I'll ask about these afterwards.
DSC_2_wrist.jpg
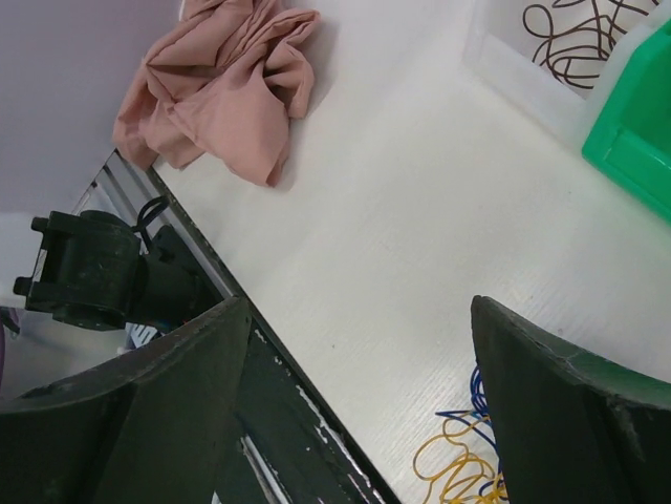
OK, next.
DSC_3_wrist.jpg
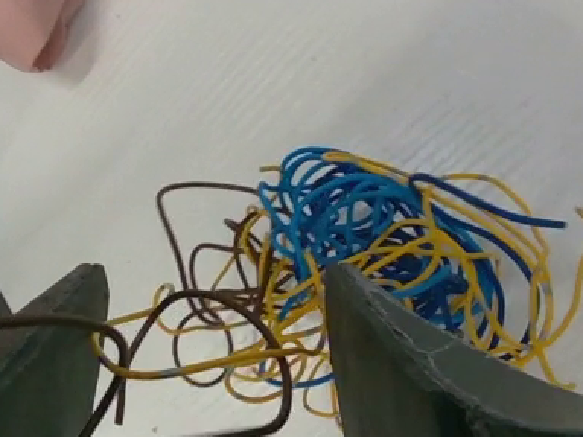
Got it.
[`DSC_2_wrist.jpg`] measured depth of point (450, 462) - 283 millimeters
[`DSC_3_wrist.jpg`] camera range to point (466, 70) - 235 millimeters
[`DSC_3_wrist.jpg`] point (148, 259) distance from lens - 276 millimeters
